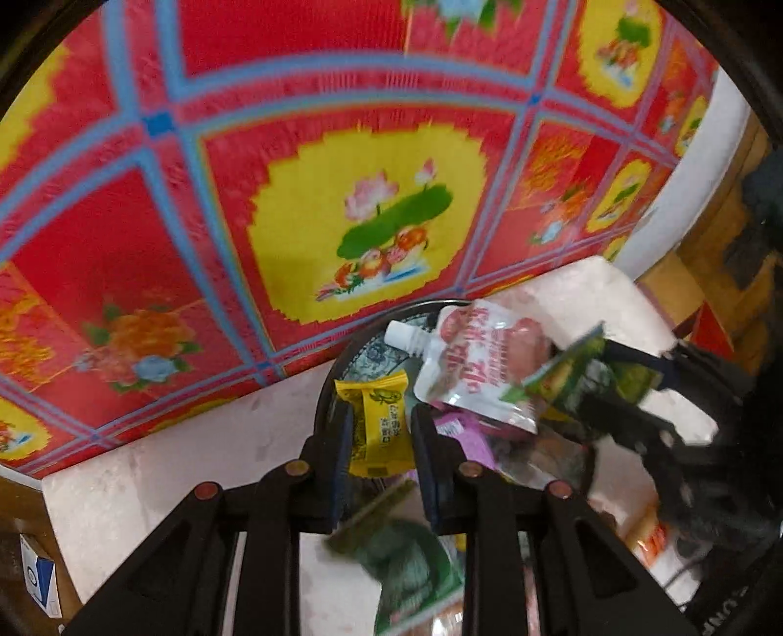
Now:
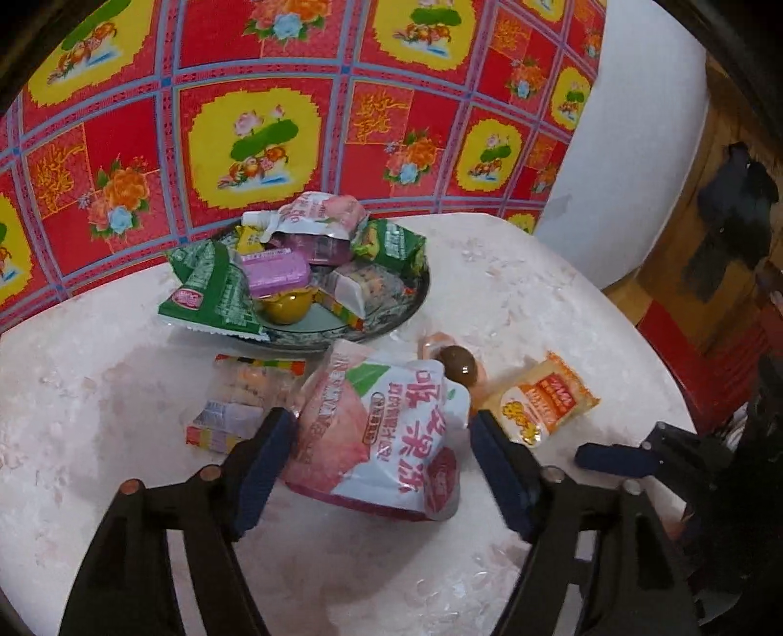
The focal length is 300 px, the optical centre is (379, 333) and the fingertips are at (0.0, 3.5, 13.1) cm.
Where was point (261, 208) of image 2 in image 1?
[380, 310]
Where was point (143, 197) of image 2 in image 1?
[184, 340]
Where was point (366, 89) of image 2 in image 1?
[549, 132]
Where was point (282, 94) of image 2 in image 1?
[437, 138]
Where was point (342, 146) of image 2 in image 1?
[500, 215]
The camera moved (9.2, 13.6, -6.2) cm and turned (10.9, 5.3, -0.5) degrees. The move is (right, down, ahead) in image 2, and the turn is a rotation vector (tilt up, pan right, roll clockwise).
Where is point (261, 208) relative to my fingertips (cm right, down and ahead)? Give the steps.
In image 1: (380, 310)
Lens distortion: too large to triangulate
Depth ≈ 24.5 cm
Right of the camera ≈ -10.9 cm
Down from the camera ≈ -11.6 cm
From the fingertips = (right, down, depth) − fingertips = (-10.9, -11.6, 24.5) − (0.0, 3.5, 13.1) = (-10.9, -15.1, 11.4) cm
Would the fingertips close on that exact spot? no
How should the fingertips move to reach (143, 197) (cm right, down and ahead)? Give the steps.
In image 1: (184, 340)
Lens distortion: too large to triangulate
Depth ≈ 17.1 cm
Right of the camera ≈ -19.5 cm
Down from the camera ≈ -11.2 cm
From the fingertips = (right, down, depth) − fingertips = (-19.5, -11.2, 17.1) − (0.0, 3.5, 13.1) = (-19.5, -14.7, 4.0) cm
Would the fingertips close on that exact spot? no
